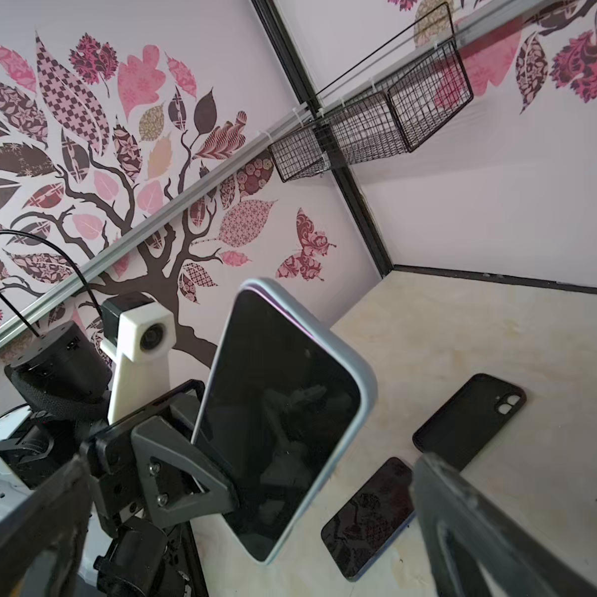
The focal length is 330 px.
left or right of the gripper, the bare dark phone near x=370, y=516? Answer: right
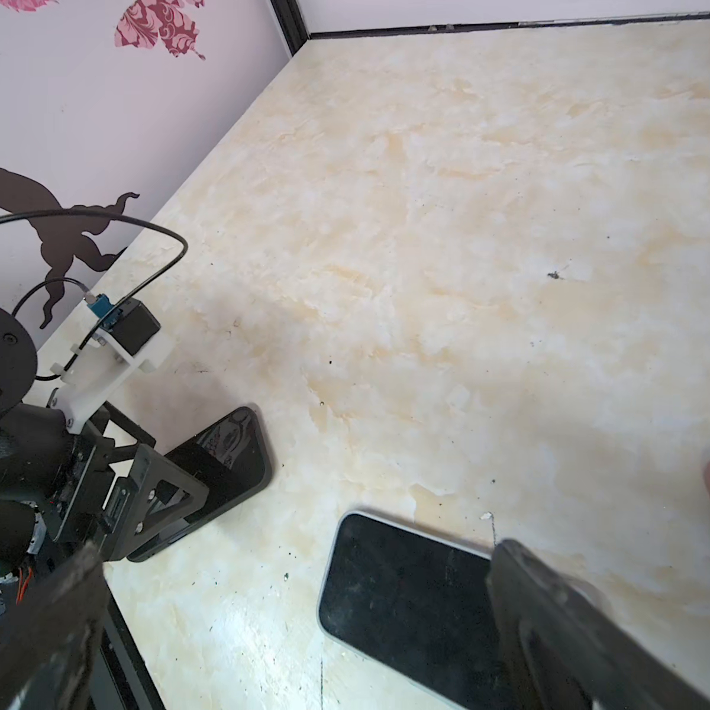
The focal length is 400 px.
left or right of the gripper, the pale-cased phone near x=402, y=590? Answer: right
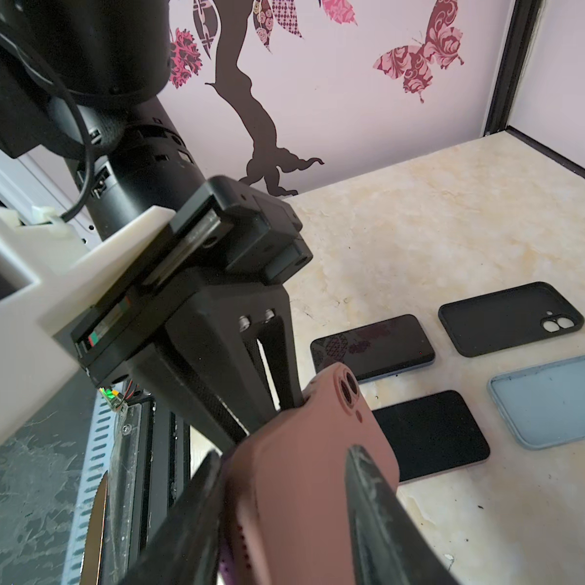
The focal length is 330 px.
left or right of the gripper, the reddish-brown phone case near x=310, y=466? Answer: right
